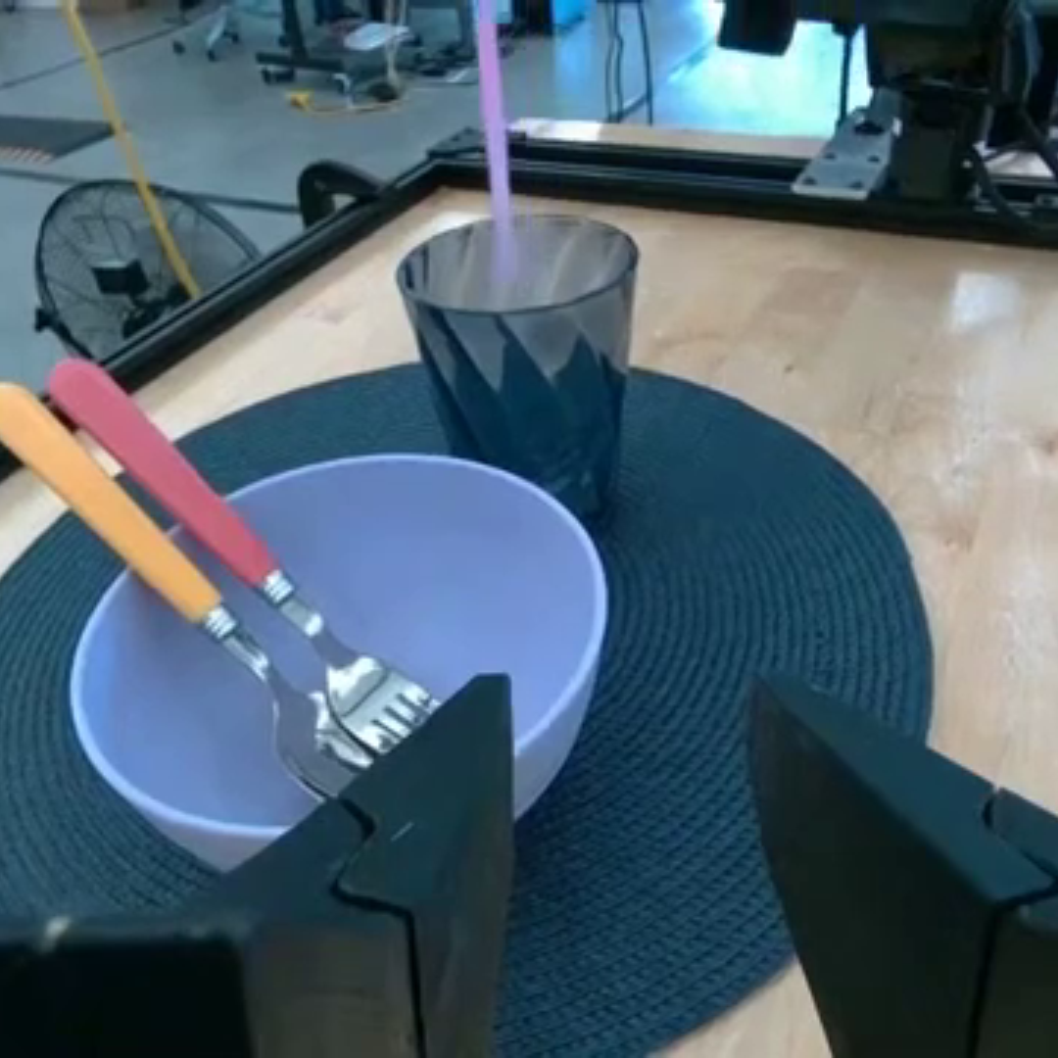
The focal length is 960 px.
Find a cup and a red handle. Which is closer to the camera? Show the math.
Cup: at (542, 351), depth: about 33.3 cm
Red handle: at (98, 407), depth: about 29.3 cm
Comparison: 29.3 < 33.3
Closer to the camera: red handle
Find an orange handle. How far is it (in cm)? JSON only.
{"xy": [13, 412], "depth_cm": 27.4}
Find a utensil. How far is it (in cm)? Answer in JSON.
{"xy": [380, 703], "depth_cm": 27.9}
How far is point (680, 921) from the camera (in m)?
0.257
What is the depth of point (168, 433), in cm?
48.6
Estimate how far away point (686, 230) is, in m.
0.631
